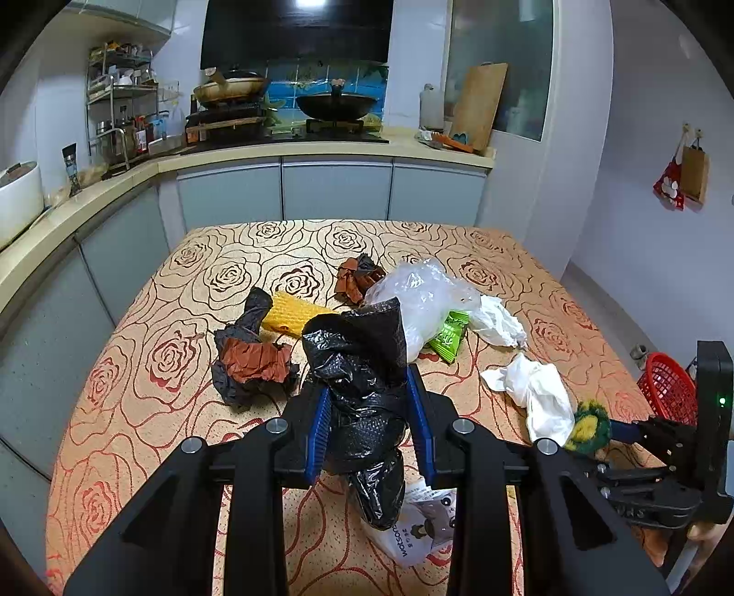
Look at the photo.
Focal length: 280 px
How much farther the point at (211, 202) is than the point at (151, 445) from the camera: 62.7 cm.
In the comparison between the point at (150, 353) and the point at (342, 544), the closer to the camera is the point at (342, 544).
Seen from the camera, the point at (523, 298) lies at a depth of 35.5 cm.
